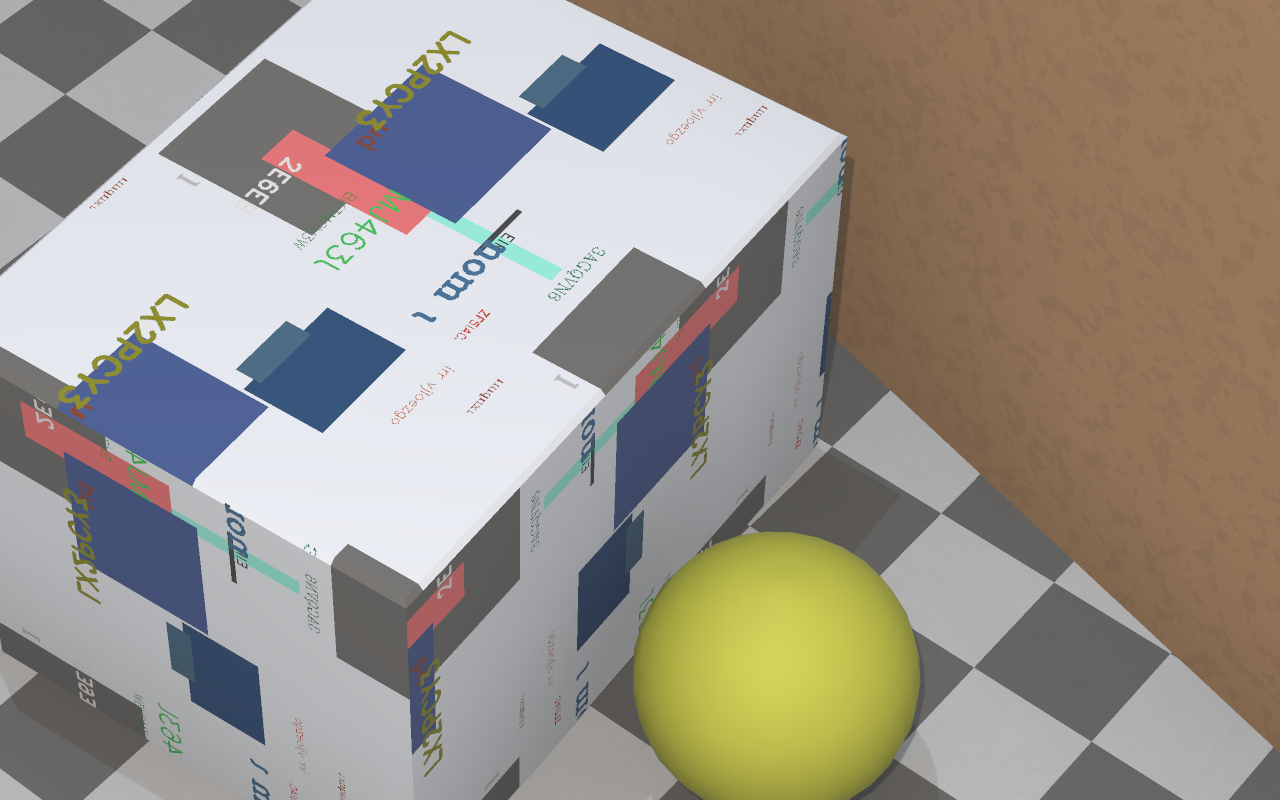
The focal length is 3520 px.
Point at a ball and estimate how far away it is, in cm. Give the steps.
Location: (776, 671)
Edge pixels: (633, 666), (919, 666)
Size in pixels = 919 - 633 = 286 px
Actual size ≈ 3.9 cm
Depth = focal length * actual size / size in pixels = 3520 * 3.9 / 286 = 48.0 cm
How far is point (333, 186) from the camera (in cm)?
48.1
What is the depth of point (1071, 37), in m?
0.47
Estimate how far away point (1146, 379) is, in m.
0.49
